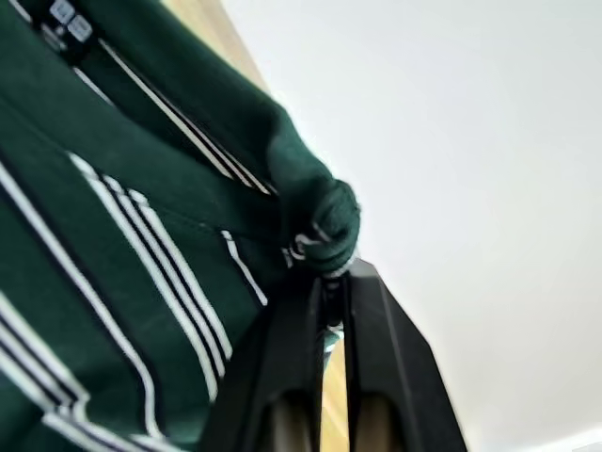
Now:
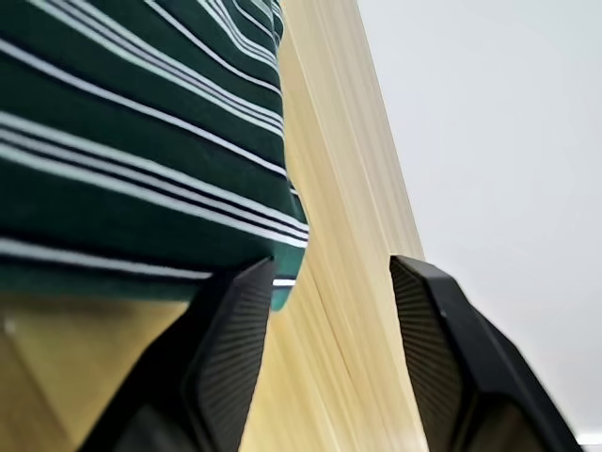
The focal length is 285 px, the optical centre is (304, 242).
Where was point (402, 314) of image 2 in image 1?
on the gripper
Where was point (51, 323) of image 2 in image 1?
out of view
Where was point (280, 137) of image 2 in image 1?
moved
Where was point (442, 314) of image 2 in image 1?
on the gripper
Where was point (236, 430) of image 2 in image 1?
on the gripper
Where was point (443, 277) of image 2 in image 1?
on the gripper
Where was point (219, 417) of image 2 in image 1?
on the gripper
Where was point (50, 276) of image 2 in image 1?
on the gripper
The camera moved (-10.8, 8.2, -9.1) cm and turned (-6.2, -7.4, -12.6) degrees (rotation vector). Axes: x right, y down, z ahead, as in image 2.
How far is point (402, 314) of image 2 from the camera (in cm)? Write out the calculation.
In image 1: it moves with the camera, so can't triangulate
Depth by eye ≈ 8.9 cm
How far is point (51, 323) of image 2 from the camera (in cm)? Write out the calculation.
In image 1: out of view, so can't triangulate
Depth by eye ≈ 7.4 cm
